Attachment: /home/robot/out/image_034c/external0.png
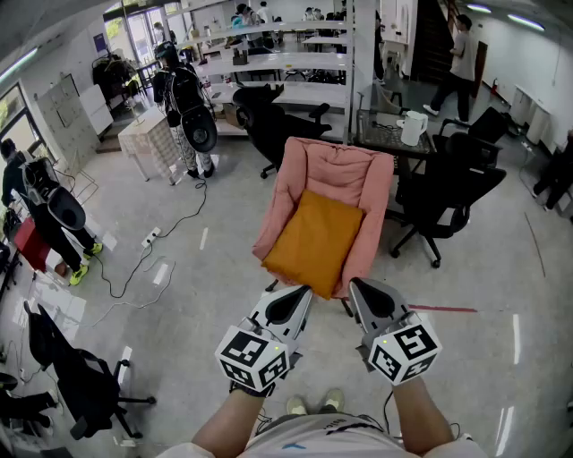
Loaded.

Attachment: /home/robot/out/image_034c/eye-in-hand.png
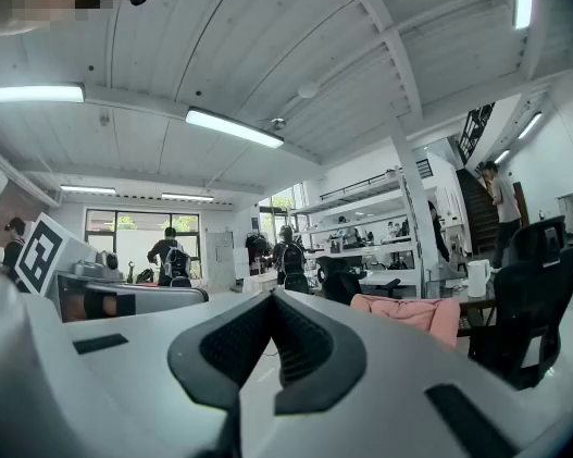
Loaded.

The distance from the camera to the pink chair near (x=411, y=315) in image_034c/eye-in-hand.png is 0.7m.
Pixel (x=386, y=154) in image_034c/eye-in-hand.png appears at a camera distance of 5.1m.
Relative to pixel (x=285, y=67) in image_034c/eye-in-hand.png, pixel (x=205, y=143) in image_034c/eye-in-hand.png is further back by 1.0m.
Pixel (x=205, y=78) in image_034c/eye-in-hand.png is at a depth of 1.1m.
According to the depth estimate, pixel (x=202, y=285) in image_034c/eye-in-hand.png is 4.4m from the camera.
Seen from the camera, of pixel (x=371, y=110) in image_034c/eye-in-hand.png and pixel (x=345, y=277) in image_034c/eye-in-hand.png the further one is pixel (x=371, y=110) in image_034c/eye-in-hand.png.
